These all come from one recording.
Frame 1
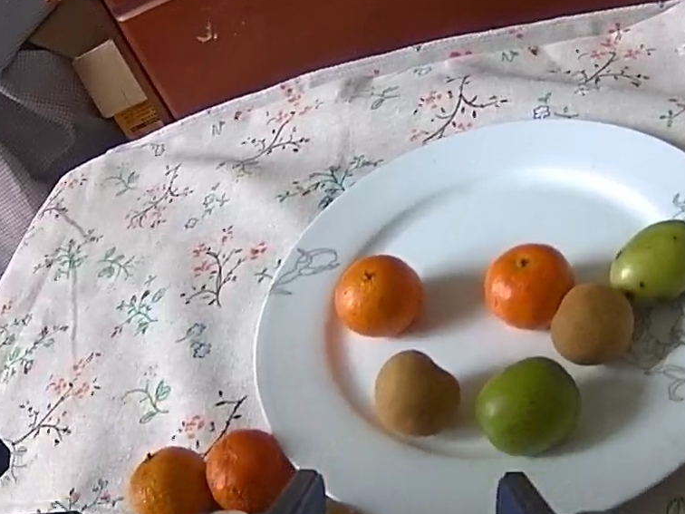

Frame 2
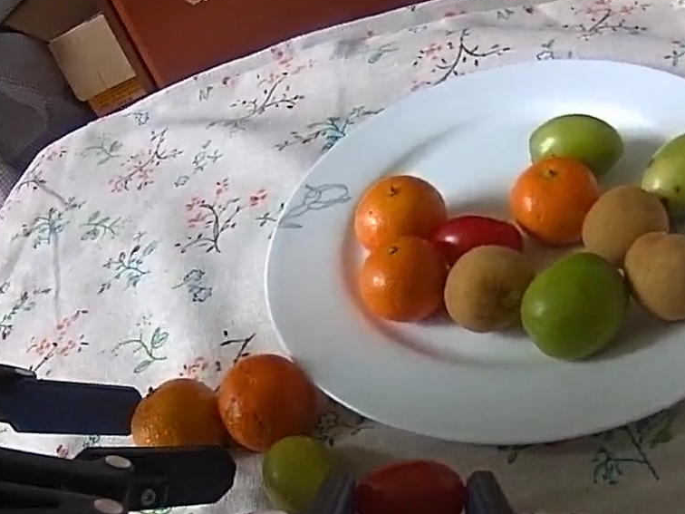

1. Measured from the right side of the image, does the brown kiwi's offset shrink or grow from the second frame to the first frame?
Shrink.
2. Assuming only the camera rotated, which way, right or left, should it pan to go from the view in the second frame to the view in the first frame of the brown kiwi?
Left.
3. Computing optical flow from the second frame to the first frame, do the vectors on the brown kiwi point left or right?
Right.
